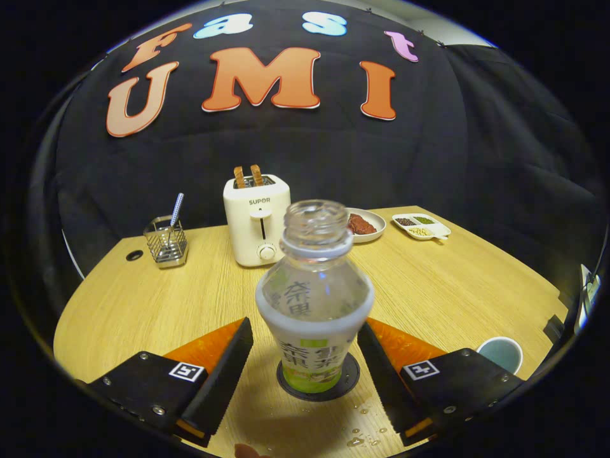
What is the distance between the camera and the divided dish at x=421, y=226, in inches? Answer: 21.5 inches.
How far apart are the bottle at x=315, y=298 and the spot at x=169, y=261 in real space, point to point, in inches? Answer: 15.8 inches.
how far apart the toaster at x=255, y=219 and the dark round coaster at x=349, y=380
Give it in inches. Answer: 11.7 inches.
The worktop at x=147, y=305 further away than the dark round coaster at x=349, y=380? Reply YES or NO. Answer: YES.
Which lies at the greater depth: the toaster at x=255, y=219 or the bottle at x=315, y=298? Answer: The toaster.
